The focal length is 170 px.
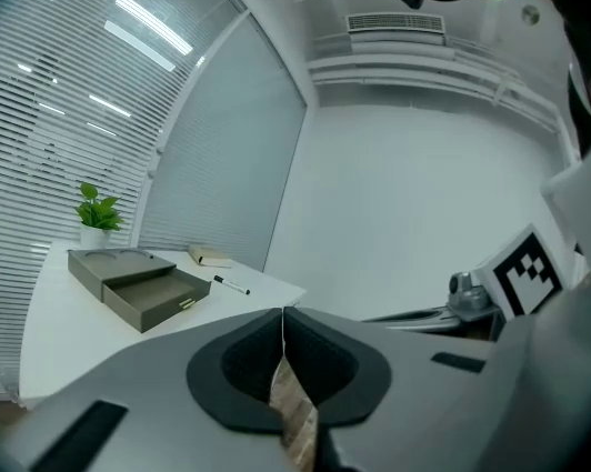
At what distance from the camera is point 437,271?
1.149 metres

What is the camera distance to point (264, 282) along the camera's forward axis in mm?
685

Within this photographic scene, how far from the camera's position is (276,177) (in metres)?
1.392

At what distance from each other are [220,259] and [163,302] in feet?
1.525

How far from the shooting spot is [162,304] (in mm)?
237

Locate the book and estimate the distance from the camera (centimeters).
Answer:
[209, 257], 67.3 centimeters

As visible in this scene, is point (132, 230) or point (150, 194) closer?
point (132, 230)

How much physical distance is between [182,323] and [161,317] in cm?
4.2

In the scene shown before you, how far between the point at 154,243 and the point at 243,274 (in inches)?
17.32

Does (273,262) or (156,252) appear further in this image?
(273,262)

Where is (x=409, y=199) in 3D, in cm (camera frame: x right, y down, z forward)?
(98.4, -31.1, 128.8)

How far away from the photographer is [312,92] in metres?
1.561

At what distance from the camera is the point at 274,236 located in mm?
1589

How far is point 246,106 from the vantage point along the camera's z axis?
2.899ft

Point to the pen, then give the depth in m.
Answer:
[228, 283], 0.530 m

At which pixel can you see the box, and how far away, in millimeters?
(140, 282), 310 millimeters

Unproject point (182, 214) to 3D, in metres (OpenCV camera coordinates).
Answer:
(-0.556, -0.104, 0.722)

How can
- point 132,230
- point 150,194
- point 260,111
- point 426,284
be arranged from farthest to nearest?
point 426,284
point 260,111
point 150,194
point 132,230

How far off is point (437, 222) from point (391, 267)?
21.81 inches

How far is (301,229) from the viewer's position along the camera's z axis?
5.012 feet
